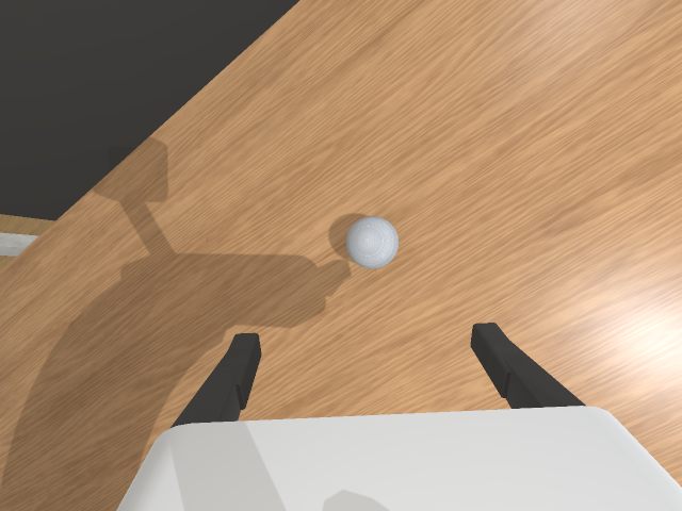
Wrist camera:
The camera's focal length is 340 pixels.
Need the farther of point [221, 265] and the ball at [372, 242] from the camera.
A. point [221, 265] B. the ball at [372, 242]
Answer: A
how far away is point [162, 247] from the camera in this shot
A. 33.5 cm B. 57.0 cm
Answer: A
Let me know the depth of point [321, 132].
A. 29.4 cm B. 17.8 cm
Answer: A
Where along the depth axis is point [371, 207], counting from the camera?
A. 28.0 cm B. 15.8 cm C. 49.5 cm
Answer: A
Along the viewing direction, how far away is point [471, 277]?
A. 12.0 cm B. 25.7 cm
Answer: B
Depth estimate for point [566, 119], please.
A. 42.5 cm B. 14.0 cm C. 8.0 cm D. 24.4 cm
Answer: D
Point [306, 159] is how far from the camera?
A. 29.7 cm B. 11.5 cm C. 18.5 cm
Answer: A
